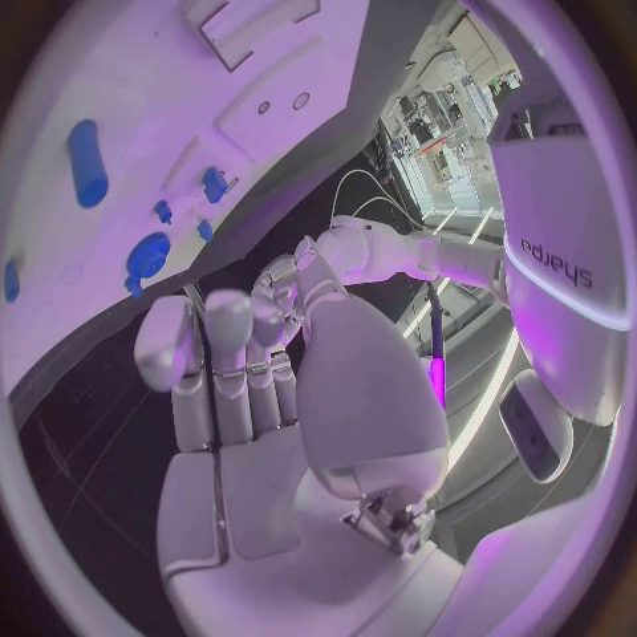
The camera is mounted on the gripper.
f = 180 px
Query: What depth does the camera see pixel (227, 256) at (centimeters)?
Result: 53 cm.
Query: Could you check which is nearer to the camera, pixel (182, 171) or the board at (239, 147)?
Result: Pixel (182, 171).
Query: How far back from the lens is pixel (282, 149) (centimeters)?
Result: 22 cm.
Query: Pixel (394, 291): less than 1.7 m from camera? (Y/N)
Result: Y.
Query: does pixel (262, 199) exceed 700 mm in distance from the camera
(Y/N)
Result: N.
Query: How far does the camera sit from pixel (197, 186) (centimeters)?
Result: 15 cm.
